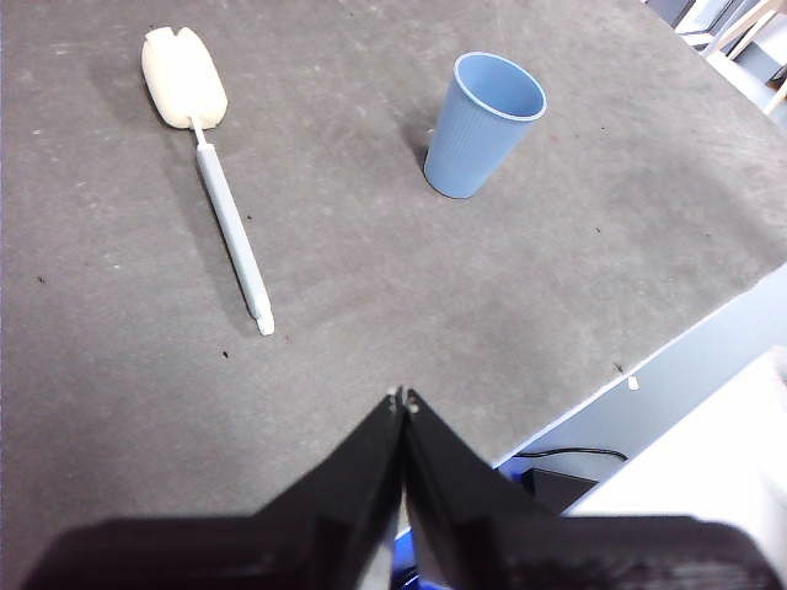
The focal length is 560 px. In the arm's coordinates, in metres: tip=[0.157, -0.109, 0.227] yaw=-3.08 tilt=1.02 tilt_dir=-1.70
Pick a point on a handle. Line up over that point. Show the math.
Handle: pixel (239, 246)
Where the gripper would land: (282, 582)
Gap right in the picture ≈ -0.059 m
Gap up in the picture ≈ 0.207 m
Picture right, in the arm's axes = (cos(yaw), sin(yaw)) = (cos(-3.08), sin(-3.08)) = (-0.998, -0.062)
Picture up, in the arm's axes = (-sin(yaw), cos(yaw)) = (0.062, -0.998)
Move = gap right × picture right + gap up × picture up = -0.059 × (-0.998, -0.062) + 0.207 × (0.062, -0.998) = (0.072, -0.203) m
New position = tip + move = (0.157, -0.109) + (0.072, -0.203) = (0.229, -0.312) m
Length of the move = √(0.072² + (-0.203)²) = 0.215 m
Lined up before the move (within 0.02 m)? 0.215 ≥ 0.02, so no
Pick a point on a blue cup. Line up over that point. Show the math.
Blue cup: pixel (482, 113)
Where the gripper would land: (282, 582)
Gap right in the picture ≈ 0.102 m
Gap up in the picture ≈ 0.314 m
Picture right, in the arm's axes = (cos(yaw), sin(yaw)) = (cos(-3.08), sin(-3.08)) = (-0.998, -0.062)
Picture up, in the arm's axes = (-sin(yaw), cos(yaw)) = (0.062, -0.998)
Move = gap right × picture right + gap up × picture up = 0.102 × (-0.998, -0.062) + 0.314 × (0.062, -0.998) = (-0.082, -0.320) m
New position = tip + move = (0.157, -0.109) + (-0.082, -0.320) = (0.075, -0.429) m
Length of the move = √((-0.082)² + (-0.320)²) = 0.330 m
Lined up before the move (within 0.02 m)? 0.330 ≥ 0.02, so no
